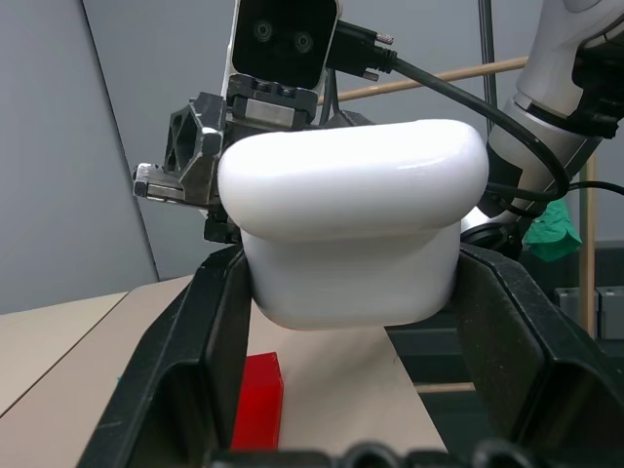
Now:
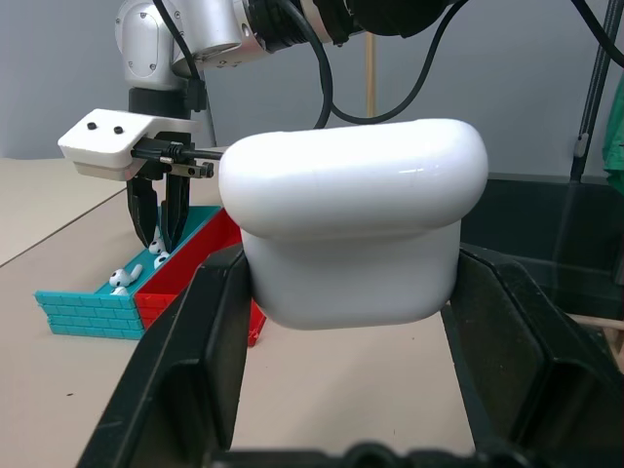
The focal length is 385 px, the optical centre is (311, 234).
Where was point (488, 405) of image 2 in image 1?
on the gripper
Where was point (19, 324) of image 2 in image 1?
out of view
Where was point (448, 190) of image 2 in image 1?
on the gripper
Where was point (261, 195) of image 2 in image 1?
moved
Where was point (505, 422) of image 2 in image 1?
on the gripper
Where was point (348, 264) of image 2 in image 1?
moved
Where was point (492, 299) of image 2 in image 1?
on the gripper
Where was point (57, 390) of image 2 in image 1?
out of view
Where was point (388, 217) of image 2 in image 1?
on the gripper
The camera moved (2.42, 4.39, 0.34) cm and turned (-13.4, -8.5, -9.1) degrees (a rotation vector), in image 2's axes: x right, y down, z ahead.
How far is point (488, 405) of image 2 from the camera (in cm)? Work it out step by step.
Match in image 1: it moves with the camera, so can't triangulate
Depth by eye ≈ 7.2 cm
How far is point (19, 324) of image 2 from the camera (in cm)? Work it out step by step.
Match in image 1: out of view, so can't triangulate
Depth by eye ≈ 26.5 cm
